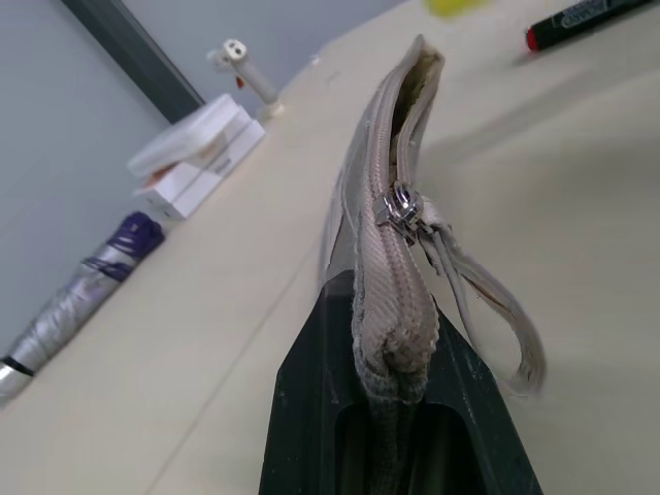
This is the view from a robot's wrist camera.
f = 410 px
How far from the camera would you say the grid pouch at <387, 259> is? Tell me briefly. The distance between the lens and the grid pouch at <387, 259> is 2.7 in.
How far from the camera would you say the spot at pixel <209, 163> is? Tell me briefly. The distance between the lens and the spot at pixel <209, 163> is 21.6 in.
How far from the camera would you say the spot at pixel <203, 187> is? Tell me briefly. The distance between the lens and the spot at pixel <203, 187> is 21.5 in.
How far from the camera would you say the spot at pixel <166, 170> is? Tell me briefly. The distance between the lens and the spot at pixel <166, 170> is 21.3 in.
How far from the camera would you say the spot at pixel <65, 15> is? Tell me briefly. The distance between the lens and the spot at pixel <65, 15> is 31.4 in.
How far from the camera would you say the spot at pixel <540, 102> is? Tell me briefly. The distance between the lens and the spot at pixel <540, 102> is 9.6 in.
